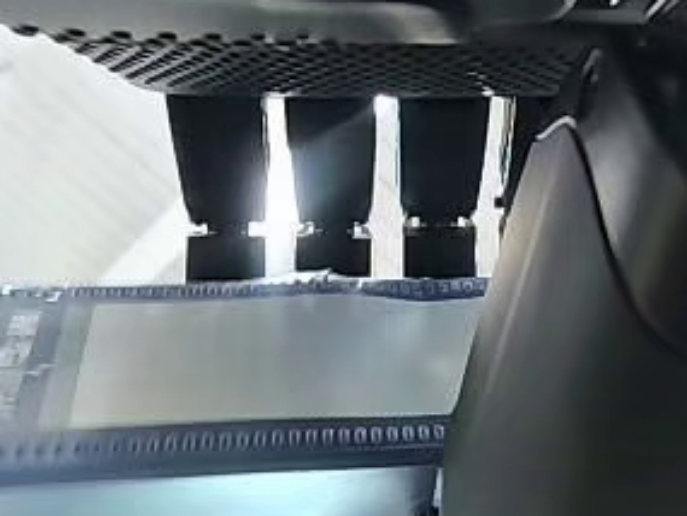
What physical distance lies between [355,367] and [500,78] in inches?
1.83

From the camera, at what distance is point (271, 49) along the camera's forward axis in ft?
0.264

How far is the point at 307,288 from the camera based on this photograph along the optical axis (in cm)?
12.1

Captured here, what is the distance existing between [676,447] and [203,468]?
0.199 ft

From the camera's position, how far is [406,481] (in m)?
0.099

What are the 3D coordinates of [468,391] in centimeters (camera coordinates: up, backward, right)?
(-1.5, -8.3, 1.4)

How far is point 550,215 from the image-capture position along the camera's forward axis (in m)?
0.061

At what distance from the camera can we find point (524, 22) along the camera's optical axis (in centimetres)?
6.0

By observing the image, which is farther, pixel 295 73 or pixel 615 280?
pixel 295 73

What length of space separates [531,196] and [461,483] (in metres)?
0.038

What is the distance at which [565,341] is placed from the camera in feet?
0.203

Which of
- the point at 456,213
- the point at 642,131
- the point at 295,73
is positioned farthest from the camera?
the point at 456,213

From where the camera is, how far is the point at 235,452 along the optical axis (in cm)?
9.9

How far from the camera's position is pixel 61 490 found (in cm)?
9.8

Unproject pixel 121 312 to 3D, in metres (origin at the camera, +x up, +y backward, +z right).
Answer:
(-0.008, -0.112, -0.032)

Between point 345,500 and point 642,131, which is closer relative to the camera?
point 642,131

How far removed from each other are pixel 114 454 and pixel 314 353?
30 mm

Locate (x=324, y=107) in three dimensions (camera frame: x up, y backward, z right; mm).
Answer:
(26, -125, -3)

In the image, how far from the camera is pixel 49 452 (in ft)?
0.323

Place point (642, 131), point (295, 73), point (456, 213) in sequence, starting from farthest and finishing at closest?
point (456, 213) > point (295, 73) > point (642, 131)

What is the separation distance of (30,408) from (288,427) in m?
0.034
